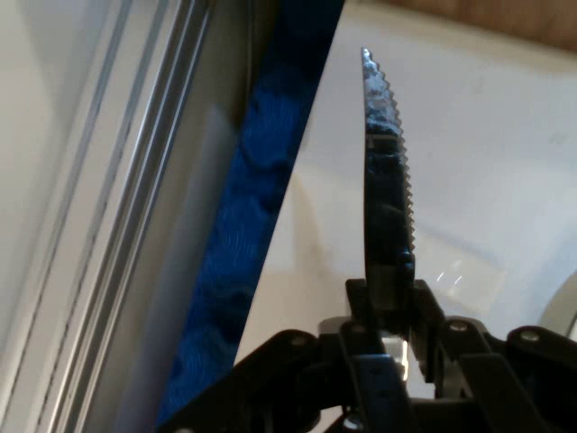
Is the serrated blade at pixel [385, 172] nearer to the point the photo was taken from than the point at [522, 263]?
Yes

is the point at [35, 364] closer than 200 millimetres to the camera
No

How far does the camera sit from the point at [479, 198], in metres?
Its depth is about 0.361 metres.

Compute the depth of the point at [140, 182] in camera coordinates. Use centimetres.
It's roughly 44.5 centimetres from the lens.

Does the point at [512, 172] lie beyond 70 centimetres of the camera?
No

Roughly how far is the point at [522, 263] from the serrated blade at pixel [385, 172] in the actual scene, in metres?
Best guess: 0.222 metres.

